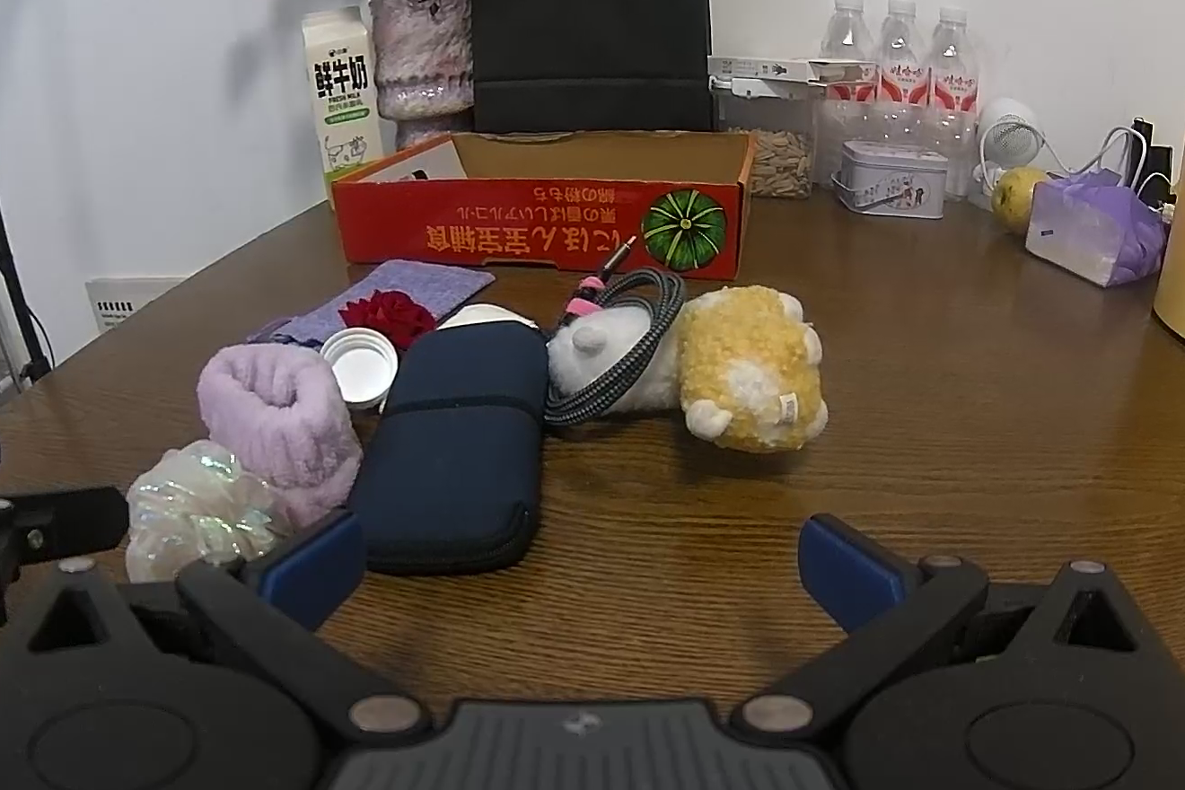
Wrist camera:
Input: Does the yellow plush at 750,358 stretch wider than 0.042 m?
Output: yes
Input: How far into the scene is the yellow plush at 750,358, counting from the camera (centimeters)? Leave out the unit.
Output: 24.0
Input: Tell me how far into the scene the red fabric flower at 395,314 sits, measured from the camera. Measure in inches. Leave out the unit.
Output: 14.1
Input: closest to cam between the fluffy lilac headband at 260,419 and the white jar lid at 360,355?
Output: fluffy lilac headband
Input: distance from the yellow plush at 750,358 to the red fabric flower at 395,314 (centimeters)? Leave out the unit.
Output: 20.4
